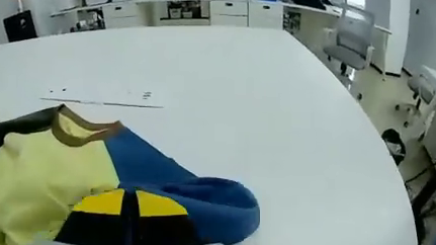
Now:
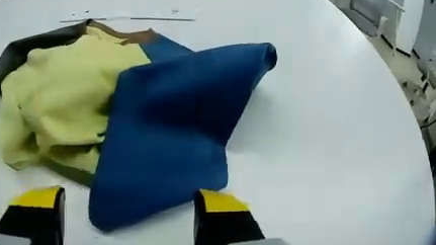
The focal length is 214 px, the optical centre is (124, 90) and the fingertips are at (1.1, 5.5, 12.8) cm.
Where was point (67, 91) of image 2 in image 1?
[27, 209]
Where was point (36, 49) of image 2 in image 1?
[12, 133]
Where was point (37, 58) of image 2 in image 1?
[12, 146]
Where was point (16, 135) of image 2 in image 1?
out of view
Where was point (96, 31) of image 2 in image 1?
[67, 121]
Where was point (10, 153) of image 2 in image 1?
out of view
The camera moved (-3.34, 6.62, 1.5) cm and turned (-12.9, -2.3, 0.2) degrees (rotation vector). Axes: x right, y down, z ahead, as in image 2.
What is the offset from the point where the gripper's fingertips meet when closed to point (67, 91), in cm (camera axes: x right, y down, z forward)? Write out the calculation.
Match in image 1: (27, 209)
Lens distortion: too large to triangulate
Estimated depth ≈ 16.0 cm
Right of the camera = (x − centre x) × depth / focal length = (67 − 124) × 16.0 / 214 = -4.3 cm
Down from the camera = (y − centre y) × depth / focal length = (91 − 90) × 16.0 / 214 = 0.1 cm
From the fingertips = (right, down, depth) − fingertips = (-4.3, 0.1, 16.0) − (1.1, 5.5, 12.8) = (-5.4, -5.4, 3.2) cm
Is that point where the fingertips would close? no
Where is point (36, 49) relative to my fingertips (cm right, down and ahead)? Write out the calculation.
Match in image 1: (12, 133)
Lens distortion: too large to triangulate
Estimated depth ≈ 30.9 cm
Right of the camera ≈ -13.7 cm
Down from the camera ≈ -6.5 cm
From the fingertips = (right, down, depth) − fingertips = (-13.7, -6.5, 30.9) − (1.1, 5.5, 12.8) = (-14.8, -12.0, 18.1) cm
Is that point where the fingertips would close? no
